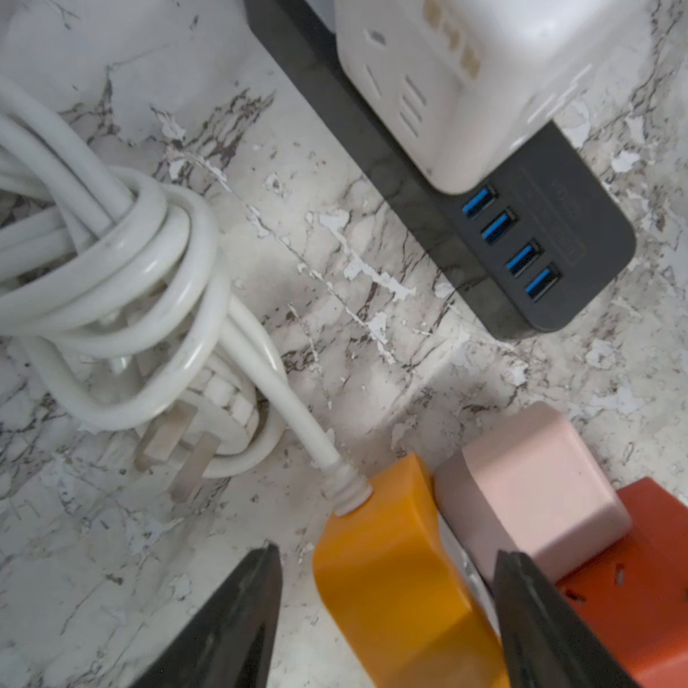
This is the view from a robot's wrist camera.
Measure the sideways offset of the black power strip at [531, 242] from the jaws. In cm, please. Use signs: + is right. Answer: 4.9
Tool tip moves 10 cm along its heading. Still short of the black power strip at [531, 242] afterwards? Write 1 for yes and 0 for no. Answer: 0
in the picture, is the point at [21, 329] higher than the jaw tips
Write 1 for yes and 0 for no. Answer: 1
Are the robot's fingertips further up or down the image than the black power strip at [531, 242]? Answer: down
